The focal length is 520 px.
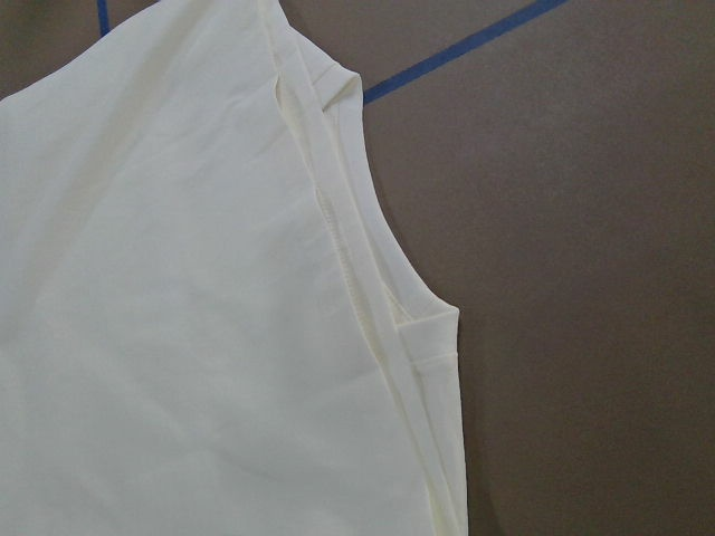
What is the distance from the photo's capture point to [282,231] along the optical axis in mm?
317

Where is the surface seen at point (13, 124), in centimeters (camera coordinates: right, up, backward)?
(-30.9, 12.7, -46.1)

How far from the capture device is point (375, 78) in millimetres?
333

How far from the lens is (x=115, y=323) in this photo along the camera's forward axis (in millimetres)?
343

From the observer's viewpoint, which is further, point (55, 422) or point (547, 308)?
point (55, 422)

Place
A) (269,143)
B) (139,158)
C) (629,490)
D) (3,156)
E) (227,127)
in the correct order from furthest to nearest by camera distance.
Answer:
(3,156), (139,158), (227,127), (269,143), (629,490)

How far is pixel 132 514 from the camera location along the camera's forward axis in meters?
0.295

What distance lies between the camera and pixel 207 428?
0.971 feet

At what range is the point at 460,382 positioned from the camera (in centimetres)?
25.7

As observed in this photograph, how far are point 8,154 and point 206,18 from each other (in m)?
0.214

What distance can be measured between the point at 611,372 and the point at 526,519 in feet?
0.249

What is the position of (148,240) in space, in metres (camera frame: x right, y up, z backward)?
(-0.145, 0.018, -0.355)

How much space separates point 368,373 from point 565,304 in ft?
0.343

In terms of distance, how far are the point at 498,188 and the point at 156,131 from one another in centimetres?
26.2

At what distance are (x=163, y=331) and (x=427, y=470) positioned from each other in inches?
7.29

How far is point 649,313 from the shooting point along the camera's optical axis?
0.236 metres

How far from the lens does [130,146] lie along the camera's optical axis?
397mm

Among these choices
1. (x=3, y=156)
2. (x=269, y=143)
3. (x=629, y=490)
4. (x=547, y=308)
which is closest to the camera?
(x=629, y=490)

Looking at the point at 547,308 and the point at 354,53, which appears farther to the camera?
the point at 354,53

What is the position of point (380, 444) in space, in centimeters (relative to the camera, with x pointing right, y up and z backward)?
(1.1, -8.9, -25.8)

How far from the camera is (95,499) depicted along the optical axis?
0.307 meters

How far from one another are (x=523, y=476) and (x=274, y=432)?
0.129m

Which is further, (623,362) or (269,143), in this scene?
(269,143)
